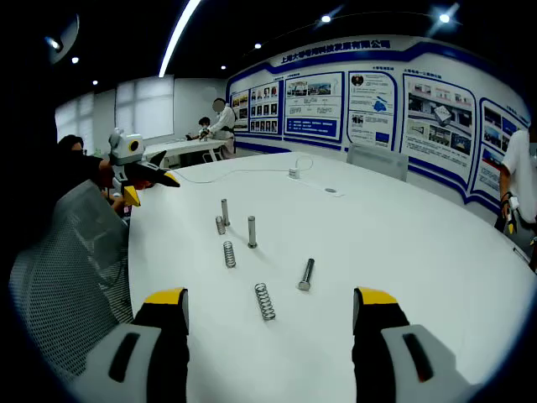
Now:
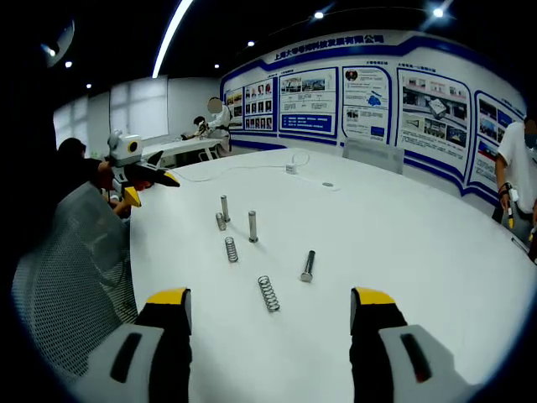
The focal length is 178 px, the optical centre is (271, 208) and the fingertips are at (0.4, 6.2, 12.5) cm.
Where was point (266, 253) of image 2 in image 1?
[264, 259]
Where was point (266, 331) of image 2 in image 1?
[263, 337]
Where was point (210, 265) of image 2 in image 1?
[207, 269]
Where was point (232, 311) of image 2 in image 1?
[228, 317]
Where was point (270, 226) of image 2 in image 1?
[270, 230]
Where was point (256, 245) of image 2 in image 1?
[255, 251]
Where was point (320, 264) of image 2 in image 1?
[319, 272]
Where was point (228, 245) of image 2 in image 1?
[226, 250]
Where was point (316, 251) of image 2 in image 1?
[315, 259]
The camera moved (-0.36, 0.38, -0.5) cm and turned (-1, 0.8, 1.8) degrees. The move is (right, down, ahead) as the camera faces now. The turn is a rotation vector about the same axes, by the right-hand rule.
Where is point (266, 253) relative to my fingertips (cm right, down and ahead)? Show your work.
Same point in image 1: (264, 259)
Lens distortion: small
With the camera's turn undone = (264, 259) rotated by (1, -0.8, -1.8) degrees = (263, 256)
Parallax in x = 263 - 266 = -3 px, too small to triangulate
Depth by eye ≈ 28.6 cm
Right of the camera ≈ -0.8 cm
Down from the camera ≈ 7.4 cm
Offset = (right, down, depth) - fingertips = (-0.8, 7.4, 28.6) - (0.4, 6.2, 12.5) = (-1.2, 1.2, 16.1) cm
Would the fingertips close on that exact spot? no
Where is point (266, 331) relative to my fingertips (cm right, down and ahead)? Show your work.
Same point in image 1: (263, 337)
Lens distortion: too large to triangulate
Depth by eye ≈ 16.4 cm
Right of the camera ≈ -0.6 cm
Down from the camera ≈ 13.7 cm
Offset = (right, down, depth) - fingertips = (-0.6, 13.7, 16.4) - (0.4, 6.2, 12.5) = (-1.0, 7.5, 3.9) cm
Would the fingertips close on that exact spot? no
